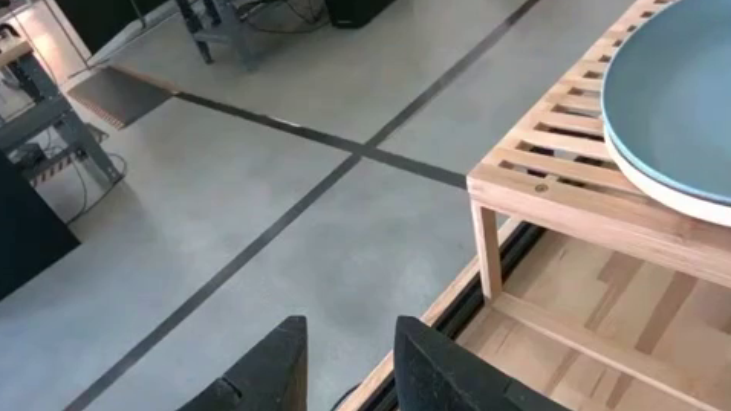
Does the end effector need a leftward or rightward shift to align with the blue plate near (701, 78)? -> right
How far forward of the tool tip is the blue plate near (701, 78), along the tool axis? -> 10.3 inches
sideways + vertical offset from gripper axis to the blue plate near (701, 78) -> 10.0 inches to the right, 2.1 inches up
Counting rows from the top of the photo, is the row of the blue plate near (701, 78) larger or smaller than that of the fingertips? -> smaller
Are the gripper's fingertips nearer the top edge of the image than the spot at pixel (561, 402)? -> yes
